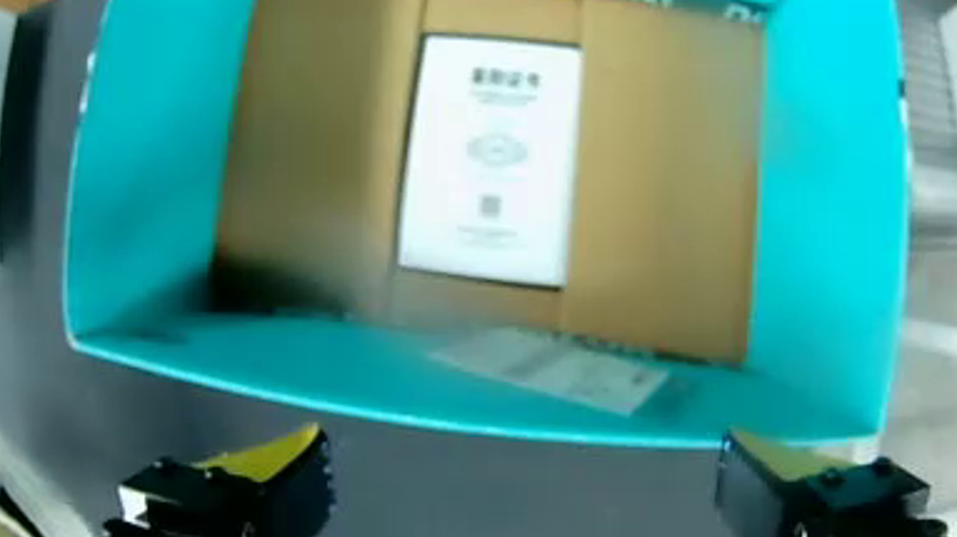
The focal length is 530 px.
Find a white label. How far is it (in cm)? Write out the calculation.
Position in the image: (490, 156)
Opposite edges: (480, 277), (501, 41)
Size in the image = √((501 − 480)² + (277 − 41)²) = 237 px
True size ≈ 16.1 cm
Depth = focal length × true size / size in the image = 530 × 16.1 / 237 = 36.0 cm
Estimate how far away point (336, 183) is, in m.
0.341
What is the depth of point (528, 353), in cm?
29.3
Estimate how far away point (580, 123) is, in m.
0.342
